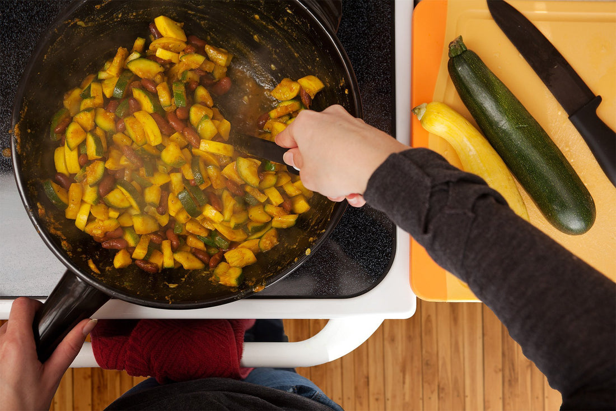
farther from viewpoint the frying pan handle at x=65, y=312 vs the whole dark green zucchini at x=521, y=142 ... whole dark green zucchini
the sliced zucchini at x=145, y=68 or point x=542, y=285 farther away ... sliced zucchini at x=145, y=68
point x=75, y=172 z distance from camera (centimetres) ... 55
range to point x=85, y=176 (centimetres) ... 55
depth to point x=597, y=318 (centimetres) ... 36
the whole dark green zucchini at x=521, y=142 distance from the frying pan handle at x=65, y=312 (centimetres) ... 45
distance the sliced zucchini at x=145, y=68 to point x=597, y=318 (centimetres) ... 44
